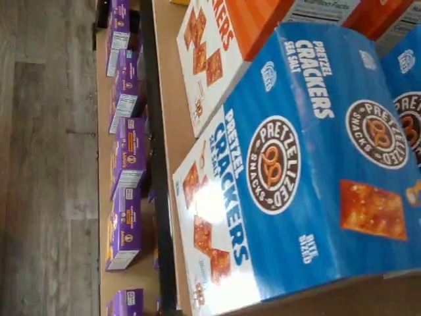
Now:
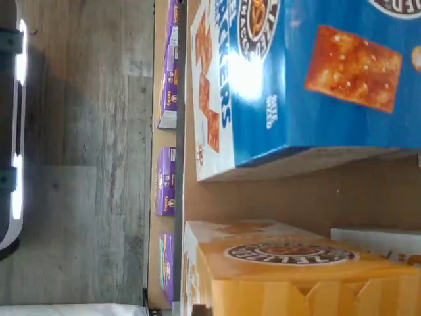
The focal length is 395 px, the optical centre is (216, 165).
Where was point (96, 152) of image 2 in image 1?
[36, 306]
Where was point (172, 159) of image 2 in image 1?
[130, 303]
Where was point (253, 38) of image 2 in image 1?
[269, 188]
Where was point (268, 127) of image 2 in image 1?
[306, 262]
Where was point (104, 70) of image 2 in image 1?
[46, 216]
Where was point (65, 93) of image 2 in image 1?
[3, 244]
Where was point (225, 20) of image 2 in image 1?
[228, 172]
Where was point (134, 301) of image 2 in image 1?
out of view
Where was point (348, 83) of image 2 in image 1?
[372, 221]
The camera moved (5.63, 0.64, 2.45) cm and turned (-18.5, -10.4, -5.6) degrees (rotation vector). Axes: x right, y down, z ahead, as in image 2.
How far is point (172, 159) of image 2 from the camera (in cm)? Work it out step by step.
Match in image 1: (130, 303)
Lens distortion: small
Without the rotation = (130, 303) rotated by (18.5, 10.4, 5.6) degrees = (200, 164)
Parallax in x = 200 - 172 = 28 px
Pixels from centre = 200 - 216 = -16 px
Depth = (focal length * move right - pixels from centre * move ahead) / parallax = (395 * 5.63 - (-16) * 2.45) / 28 = (2223.85 - (-39.2)) / 28 = 2263.05 / 28 = 80.8 cm
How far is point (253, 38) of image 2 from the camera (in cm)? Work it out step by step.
Match in image 1: (269, 188)
Lens distortion: small
Without the rotation = (269, 188) rotated by (18.5, 10.4, 5.6) degrees = (352, 65)
Parallax in x = 352 - 253 = 99 px
Pixels from centre = 352 - 216 = 136 px
Depth = (focal length * move right - pixels from centre * move ahead) / parallax = (395 * 5.63 - 136 * 2.45) / 99 = (2223.85 - 333.2) / 99 = 1890.65 / 99 = 19.1 cm
